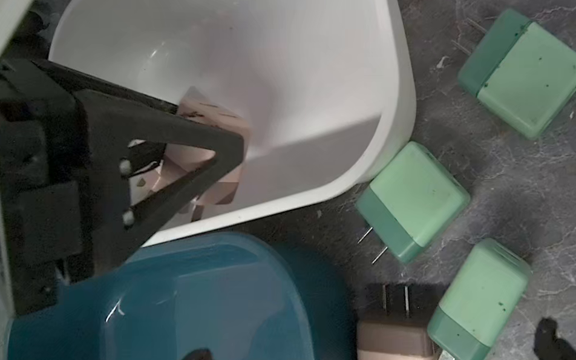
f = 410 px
Prompt: Which one is closer to the lens, the surface at x=279, y=53 or the surface at x=52, y=222, in this image?
Response: The surface at x=52, y=222

Prompt: how far away is the surface at x=415, y=298 from the surface at x=534, y=155
I need it in mm.
Response: 97 mm

Prompt: is the surface at x=415, y=298 behind the surface at x=241, y=31 depth-wise
(yes/no)
Response: No

Prompt: For this image, determine the depth of the surface at x=534, y=155. I need it in mm.
Response: 186 mm

Prompt: Verify: the surface at x=359, y=339 has smaller depth from the camera than the surface at x=344, y=4. (yes/no)
Response: Yes

